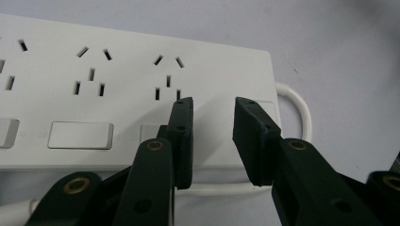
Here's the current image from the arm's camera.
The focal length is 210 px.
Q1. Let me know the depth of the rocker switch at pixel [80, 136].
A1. 10.4 centimetres.

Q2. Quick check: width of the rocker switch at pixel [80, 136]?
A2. Looks like 1.3 centimetres.

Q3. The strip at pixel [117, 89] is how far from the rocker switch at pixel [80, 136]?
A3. About 3.2 centimetres.

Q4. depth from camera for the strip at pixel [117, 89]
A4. The camera is 11.7 centimetres from the strip at pixel [117, 89].

